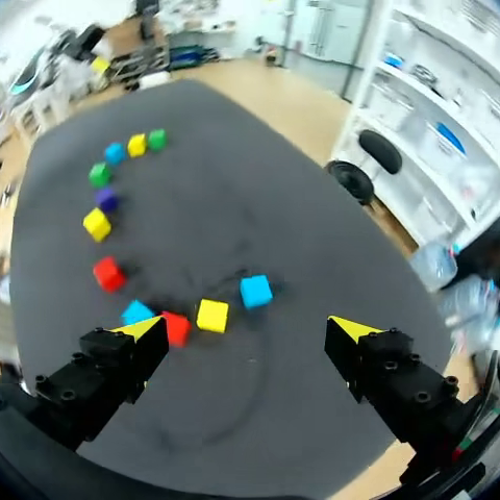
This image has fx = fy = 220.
Q: Before the grasp: does the blue cube at x=255, y=289 fit within a 50 mm grip aperture? True or false?
A: True
Q: In terms of depth, which comes first from the camera: the green cube at x=100, y=172 or the blue cube at x=255, y=289?
A: blue cube
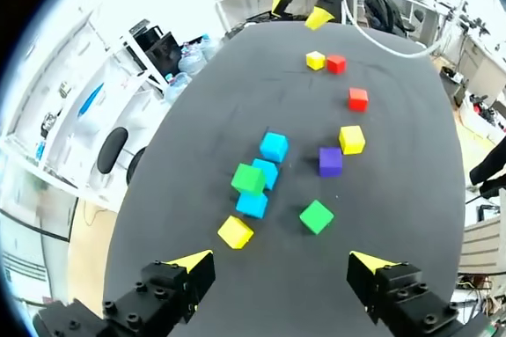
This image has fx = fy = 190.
Q: In terms of depth, which comes first from the camera: the blue cube at x=275, y=146 or the green cube at x=316, y=216?
A: green cube
